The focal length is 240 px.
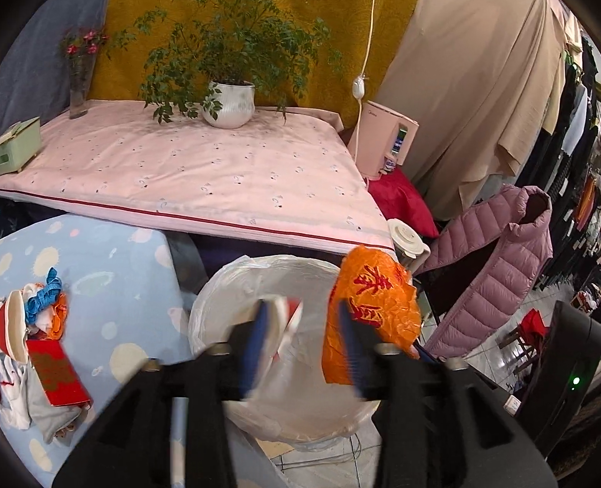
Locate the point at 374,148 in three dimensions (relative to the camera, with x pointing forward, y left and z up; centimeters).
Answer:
(67.0, -23.1, 29.8)

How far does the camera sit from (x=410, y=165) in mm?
997

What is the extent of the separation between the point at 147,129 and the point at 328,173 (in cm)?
52.9

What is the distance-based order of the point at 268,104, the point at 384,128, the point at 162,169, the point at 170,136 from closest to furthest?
1. the point at 162,169
2. the point at 170,136
3. the point at 384,128
4. the point at 268,104

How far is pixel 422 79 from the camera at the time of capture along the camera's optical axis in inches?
24.56

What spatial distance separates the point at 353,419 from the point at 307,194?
1.259 ft

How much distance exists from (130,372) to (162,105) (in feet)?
1.954

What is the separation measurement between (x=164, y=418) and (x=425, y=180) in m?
1.206

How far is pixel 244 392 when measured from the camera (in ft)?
0.233

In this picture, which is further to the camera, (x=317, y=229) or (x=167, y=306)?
(x=317, y=229)

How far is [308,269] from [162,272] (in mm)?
210

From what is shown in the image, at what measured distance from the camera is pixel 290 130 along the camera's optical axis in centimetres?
71.1

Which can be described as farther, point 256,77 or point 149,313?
point 256,77

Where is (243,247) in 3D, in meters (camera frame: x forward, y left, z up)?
(0.389, 0.096, -0.006)

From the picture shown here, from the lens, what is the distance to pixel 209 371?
69mm

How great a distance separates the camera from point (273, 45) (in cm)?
51.7

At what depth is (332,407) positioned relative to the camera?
0.231 metres

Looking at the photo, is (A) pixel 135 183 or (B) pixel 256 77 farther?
(B) pixel 256 77

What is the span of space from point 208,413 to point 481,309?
0.737 m

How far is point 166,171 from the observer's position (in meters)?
0.386

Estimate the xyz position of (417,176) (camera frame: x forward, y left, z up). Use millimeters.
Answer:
(1032, -577, 335)

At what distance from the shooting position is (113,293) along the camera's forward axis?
0.230m

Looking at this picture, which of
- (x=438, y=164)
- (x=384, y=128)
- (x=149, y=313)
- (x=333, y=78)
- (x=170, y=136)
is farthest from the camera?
(x=438, y=164)
